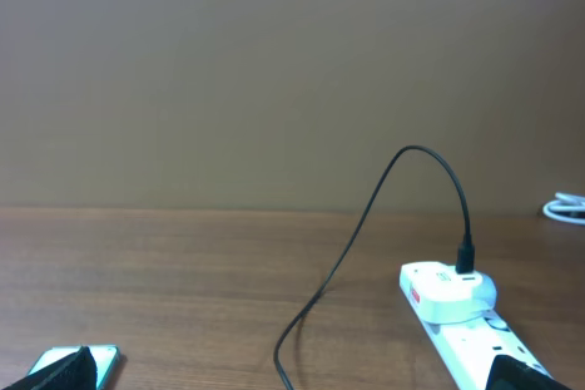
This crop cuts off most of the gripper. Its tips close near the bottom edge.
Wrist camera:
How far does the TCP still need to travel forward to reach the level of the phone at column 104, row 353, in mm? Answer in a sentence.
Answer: Only counting the approach direction, the phone at column 104, row 353 is forward of the fingertip plane by 201 millimetres.
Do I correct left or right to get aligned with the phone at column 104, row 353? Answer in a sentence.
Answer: To grasp the phone at column 104, row 353, the jaws have to slide left.
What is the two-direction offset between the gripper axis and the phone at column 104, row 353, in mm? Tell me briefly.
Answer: Move the gripper 165 millimetres left and 177 millimetres down.
